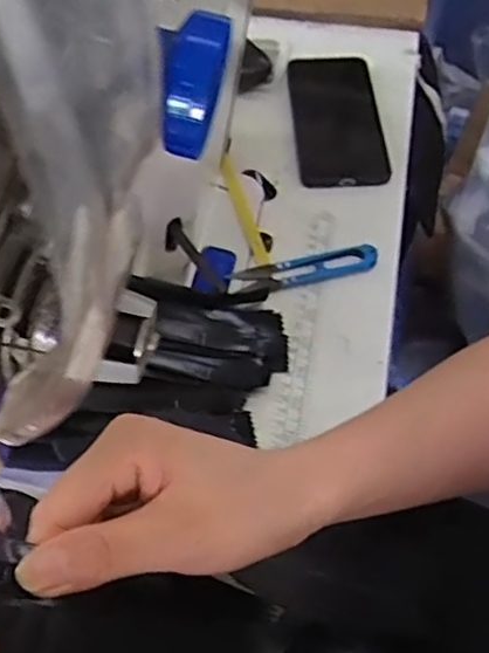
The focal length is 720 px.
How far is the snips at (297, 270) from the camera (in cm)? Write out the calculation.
Edges: (236, 280), (377, 249)
Actual span: about 11.0 cm
Apparent span = sqrt((377 - 236)^2 + (280 - 249)^2) = 144 px
Distance from the camera = focal length * actual span / apparent span = 720 * 11.0 / 144 = 55.0 cm
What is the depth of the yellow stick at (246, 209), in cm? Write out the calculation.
Edges: (223, 154), (264, 265)
Actual span: about 9.6 cm
Apparent span = sqrt((264 - 223)^2 + (265 - 154)^2) = 118 px
Distance from the camera = focal length * actual span / apparent span = 720 * 9.6 / 118 = 58.6 cm
